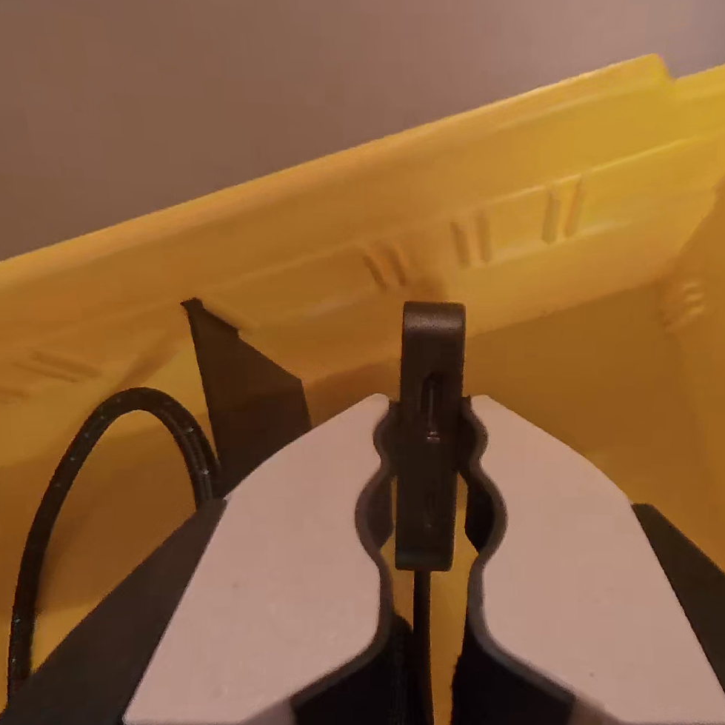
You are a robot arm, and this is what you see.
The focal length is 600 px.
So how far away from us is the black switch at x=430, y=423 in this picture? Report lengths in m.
~0.137 m.
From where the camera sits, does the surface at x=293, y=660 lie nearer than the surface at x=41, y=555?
Yes.
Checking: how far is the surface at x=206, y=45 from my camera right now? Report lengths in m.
~0.269 m.
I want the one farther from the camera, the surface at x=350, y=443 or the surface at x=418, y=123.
The surface at x=418, y=123.
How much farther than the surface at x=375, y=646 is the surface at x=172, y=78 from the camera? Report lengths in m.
~0.202 m.
